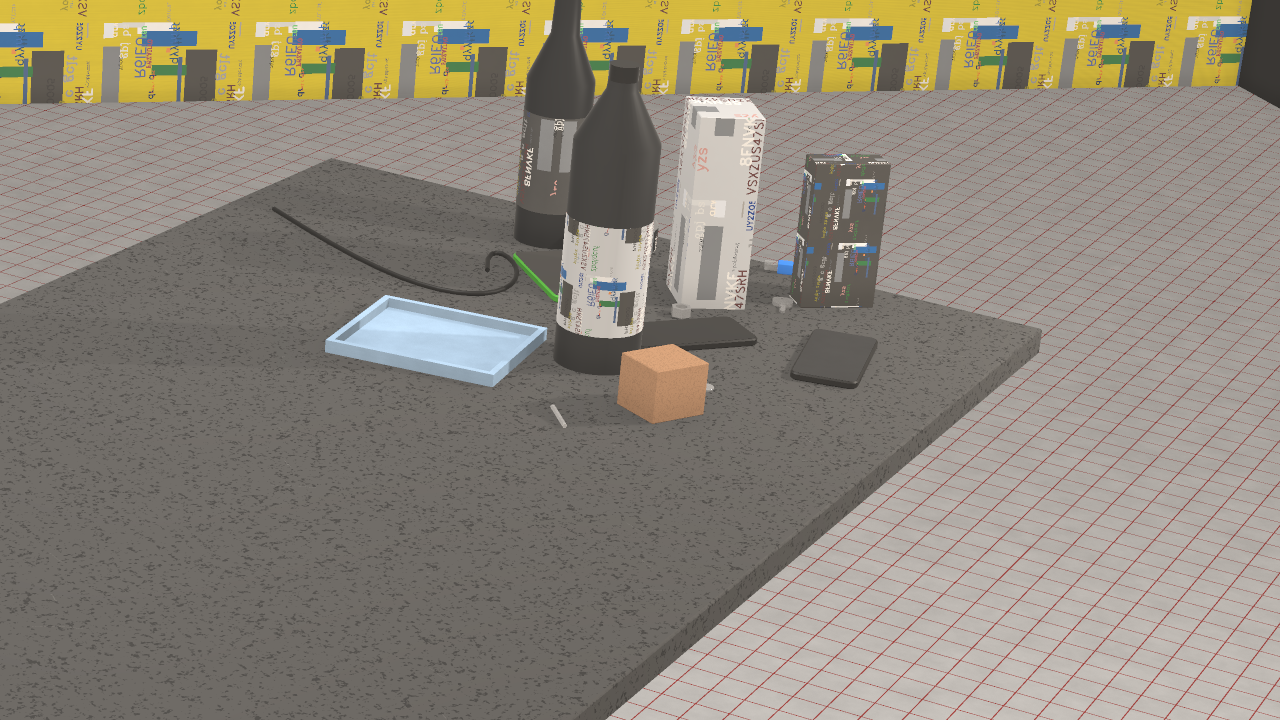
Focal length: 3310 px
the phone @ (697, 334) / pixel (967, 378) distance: 28 cm
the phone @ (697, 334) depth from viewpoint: 343 cm
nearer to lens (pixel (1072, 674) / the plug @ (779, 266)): The plug @ (779, 266)
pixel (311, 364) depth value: 326 cm
